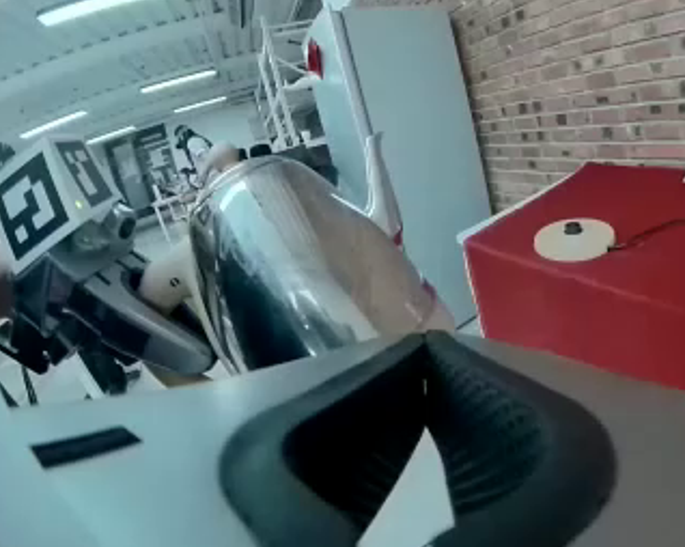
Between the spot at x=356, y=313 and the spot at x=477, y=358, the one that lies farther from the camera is the spot at x=356, y=313.
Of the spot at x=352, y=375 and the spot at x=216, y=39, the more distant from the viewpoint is the spot at x=216, y=39.
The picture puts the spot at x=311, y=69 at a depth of 1244 millimetres.
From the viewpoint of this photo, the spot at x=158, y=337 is 227 millimetres away.
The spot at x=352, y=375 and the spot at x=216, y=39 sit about 5088 millimetres from each other.
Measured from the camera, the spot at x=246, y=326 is 208 millimetres away.
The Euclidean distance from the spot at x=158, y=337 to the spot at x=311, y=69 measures 1362 millimetres.
